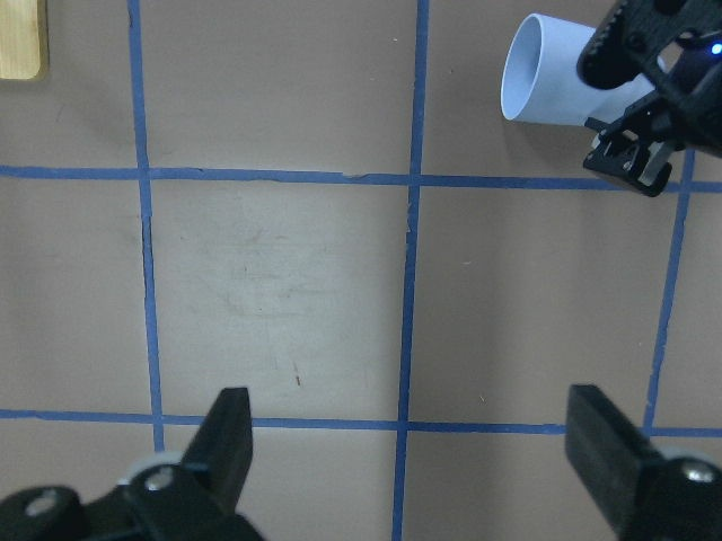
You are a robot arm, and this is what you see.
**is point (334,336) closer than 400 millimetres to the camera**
Nope

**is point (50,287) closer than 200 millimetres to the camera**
Nope

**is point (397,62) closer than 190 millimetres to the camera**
Nope

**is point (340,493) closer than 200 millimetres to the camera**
Nope

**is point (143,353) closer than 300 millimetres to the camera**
Nope

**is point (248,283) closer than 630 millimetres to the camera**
Yep

